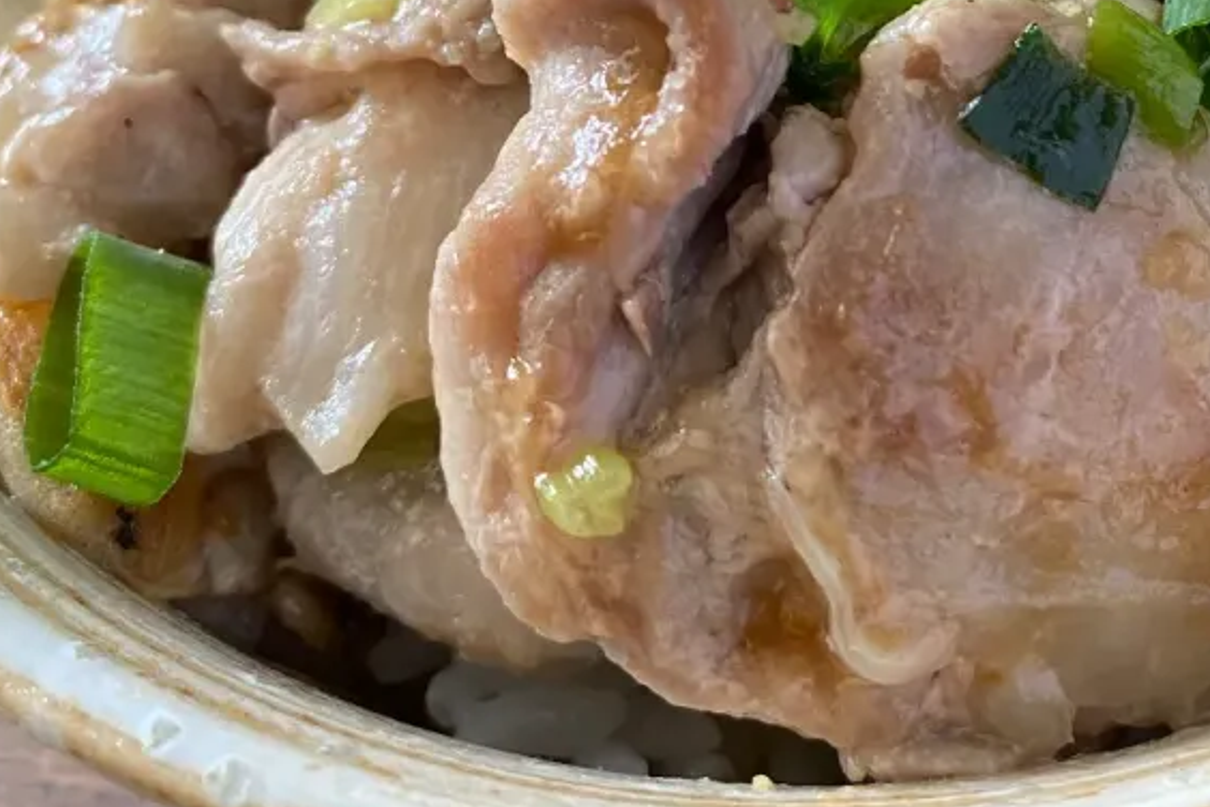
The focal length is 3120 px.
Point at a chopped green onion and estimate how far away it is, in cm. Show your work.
Pixel: (119, 370)
Edge pixels: (99, 490), (138, 245)
Span in the image = √((138 - 99)² + (490 - 245)²) = 248 px
Physical span ≈ 1.6 cm
Depth = focal length · physical span / span in the image = 3120 · 1.6 / 248 = 20.1 cm
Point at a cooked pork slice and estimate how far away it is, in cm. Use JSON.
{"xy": [923, 398], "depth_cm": 18.8}
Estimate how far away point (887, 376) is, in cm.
18.8
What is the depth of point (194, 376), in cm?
20.4
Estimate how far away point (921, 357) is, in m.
0.188
